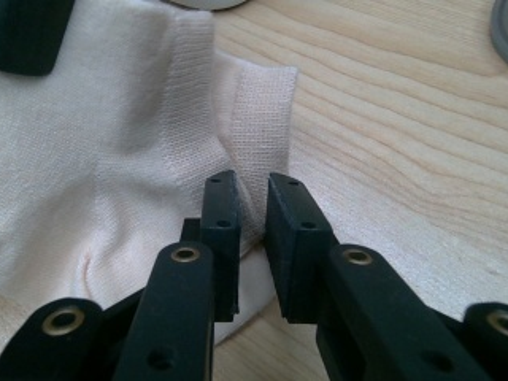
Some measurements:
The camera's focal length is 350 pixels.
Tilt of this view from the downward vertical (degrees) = 28 deg
